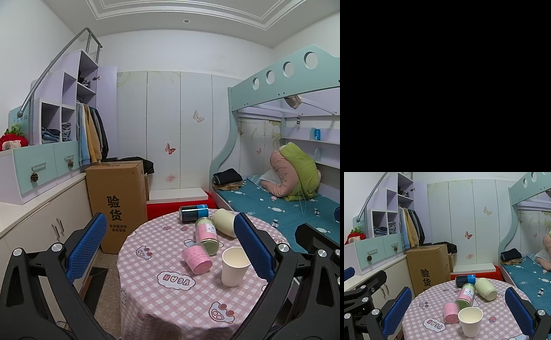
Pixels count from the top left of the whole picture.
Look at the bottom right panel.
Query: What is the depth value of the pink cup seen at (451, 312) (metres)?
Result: 0.37m
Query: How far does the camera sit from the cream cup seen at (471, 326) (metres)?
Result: 0.27m
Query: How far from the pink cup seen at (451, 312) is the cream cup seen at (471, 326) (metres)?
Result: 0.11m
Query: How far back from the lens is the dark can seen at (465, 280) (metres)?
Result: 0.60m
